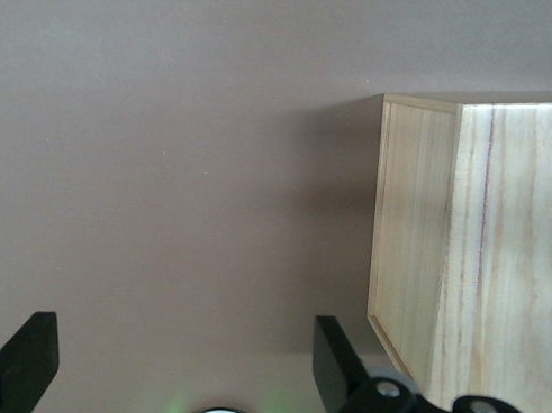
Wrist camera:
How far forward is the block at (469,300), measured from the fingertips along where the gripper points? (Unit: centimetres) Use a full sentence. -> Ignoring sideways offset, the block at (469,300) is ahead of the fingertips along the tool axis by 26.9 cm.
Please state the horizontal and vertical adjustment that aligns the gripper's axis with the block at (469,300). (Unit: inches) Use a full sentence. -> To line the gripper up with the block at (469,300) in its own frame, it should move 10.6 in to the right and 3.4 in down.
